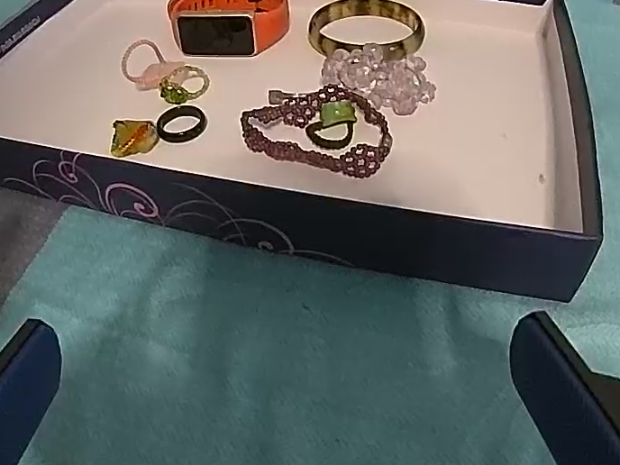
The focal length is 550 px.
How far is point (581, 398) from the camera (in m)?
0.077
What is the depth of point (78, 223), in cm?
20.8
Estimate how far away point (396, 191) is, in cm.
20.4
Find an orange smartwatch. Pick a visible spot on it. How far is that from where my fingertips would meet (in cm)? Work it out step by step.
Where the fingertips would meet: pixel (285, 321), depth ≈ 12.9 cm
Orange smartwatch: pixel (225, 19), depth ≈ 27.3 cm
Ahead = object depth − fingertip depth = 27.3 − 12.9 = 14.4 cm
Right of the fingertips ≈ -2.9 cm
Down from the fingertips ≈ -11.2 cm
Distance = √(ahead² + right² + down²) = √(14.4² + (-2.9)² + (-11.2)²) = 18.5 cm
